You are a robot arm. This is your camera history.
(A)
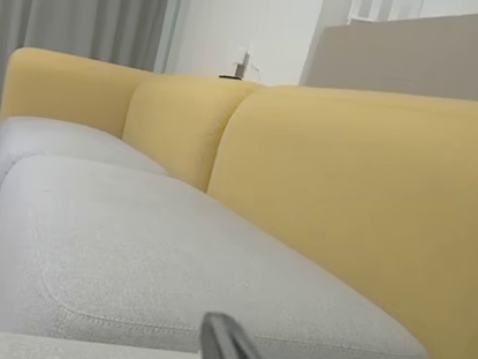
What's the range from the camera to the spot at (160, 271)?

725 mm

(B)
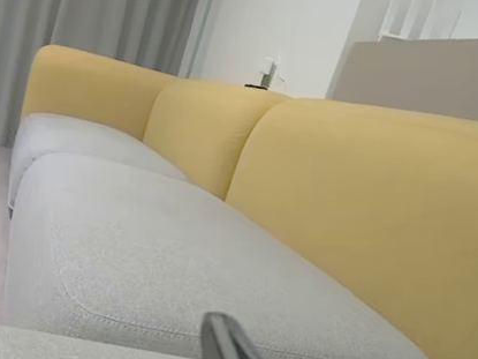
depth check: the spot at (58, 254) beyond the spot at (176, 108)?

no

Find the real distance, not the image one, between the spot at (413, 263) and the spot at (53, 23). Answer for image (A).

3144 mm

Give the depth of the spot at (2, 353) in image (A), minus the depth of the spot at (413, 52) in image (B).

-1354 mm

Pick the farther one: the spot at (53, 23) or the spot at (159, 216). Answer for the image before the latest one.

the spot at (53, 23)

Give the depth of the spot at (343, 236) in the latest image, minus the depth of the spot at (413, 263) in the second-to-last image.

231 mm

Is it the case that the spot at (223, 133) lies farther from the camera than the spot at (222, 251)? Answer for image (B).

yes

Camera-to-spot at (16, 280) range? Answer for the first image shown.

732 mm

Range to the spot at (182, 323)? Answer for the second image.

639 mm

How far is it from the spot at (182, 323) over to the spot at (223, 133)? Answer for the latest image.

1308 mm

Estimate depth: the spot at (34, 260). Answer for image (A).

733 mm

